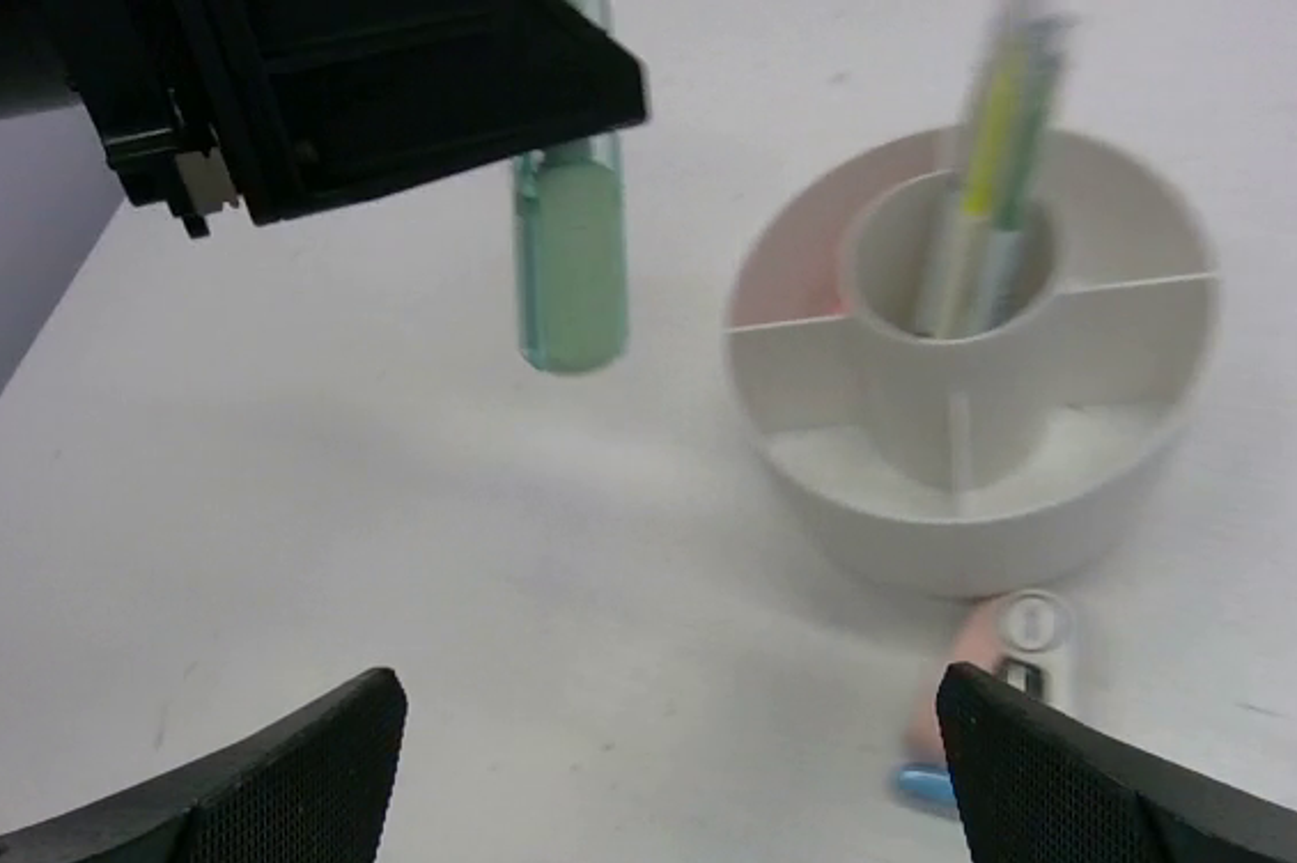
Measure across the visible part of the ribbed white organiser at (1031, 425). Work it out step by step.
Real size: about 14.1 cm
Edges: (731, 363), (1204, 363)
Size in the image = 1204 - 731 = 473 px
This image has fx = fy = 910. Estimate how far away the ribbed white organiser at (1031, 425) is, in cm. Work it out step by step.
Depth = focal length * real size / size in the image = 910 * 14.1 / 473 = 27.1 cm
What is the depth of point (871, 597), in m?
0.351
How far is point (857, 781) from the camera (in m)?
0.328
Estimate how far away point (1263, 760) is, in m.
0.292
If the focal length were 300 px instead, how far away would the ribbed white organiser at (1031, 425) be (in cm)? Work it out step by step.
Depth = focal length * real size / size in the image = 300 * 14.1 / 473 = 8.9 cm
